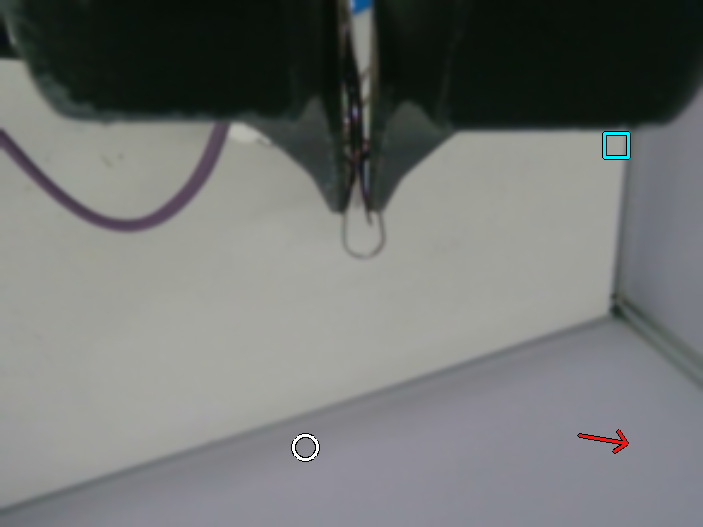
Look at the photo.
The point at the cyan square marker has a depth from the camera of 0.56 meters.
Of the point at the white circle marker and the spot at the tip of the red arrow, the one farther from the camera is the point at the white circle marker.
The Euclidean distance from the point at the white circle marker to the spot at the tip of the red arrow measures 0.46 meters.
